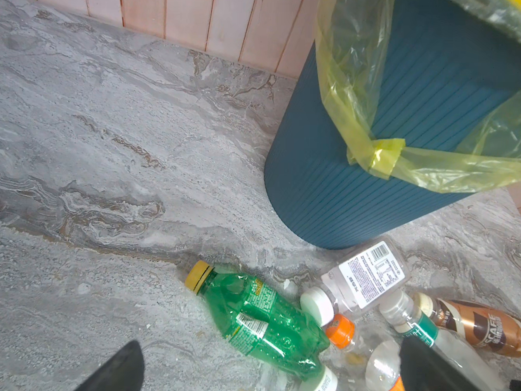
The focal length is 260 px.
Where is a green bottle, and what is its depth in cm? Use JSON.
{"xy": [272, 333], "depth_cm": 25.4}
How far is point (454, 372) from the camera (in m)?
0.074
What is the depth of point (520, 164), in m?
0.152
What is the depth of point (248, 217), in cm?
35.0
